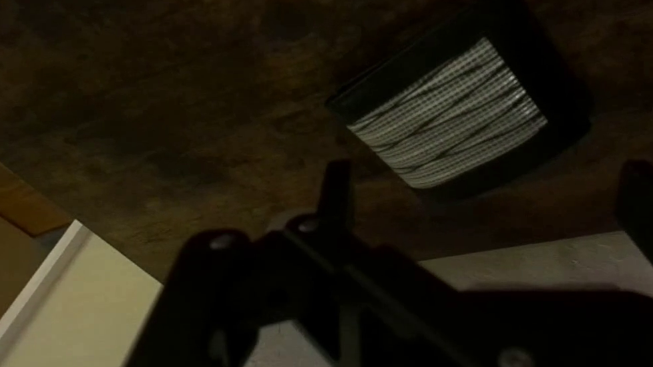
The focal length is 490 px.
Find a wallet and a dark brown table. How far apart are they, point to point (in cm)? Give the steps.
Wallet: at (449, 117), depth ≈ 24.8 cm
Dark brown table: at (166, 37), depth ≈ 27.2 cm
Gap in the image plane ≈ 16.1 cm
Depth gap = 27.2 - 24.8 = 2.4 cm
Straight-line distance = √(gap in the image plane² + depth gap²) = √(16.1² + 2.4²) = 16.3 cm
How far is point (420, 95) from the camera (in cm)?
24.5
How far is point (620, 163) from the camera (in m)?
0.29
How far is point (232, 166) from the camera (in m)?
0.34
